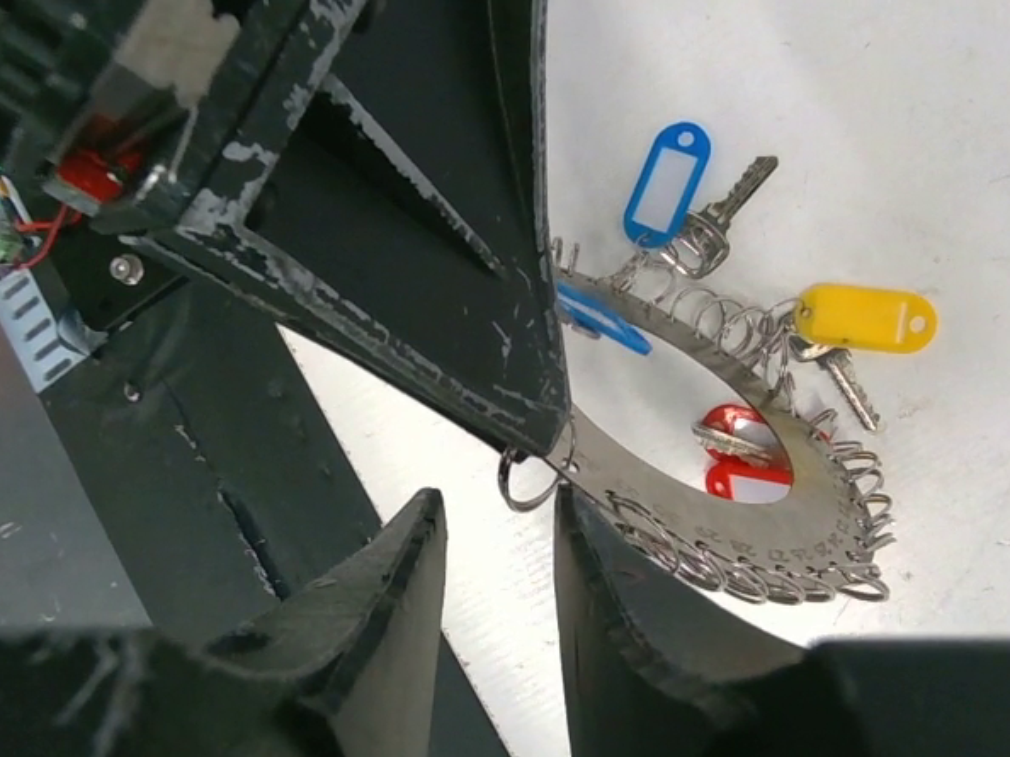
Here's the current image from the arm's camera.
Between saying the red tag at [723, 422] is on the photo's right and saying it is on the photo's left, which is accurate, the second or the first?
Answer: the first
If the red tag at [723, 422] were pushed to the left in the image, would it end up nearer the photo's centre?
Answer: yes
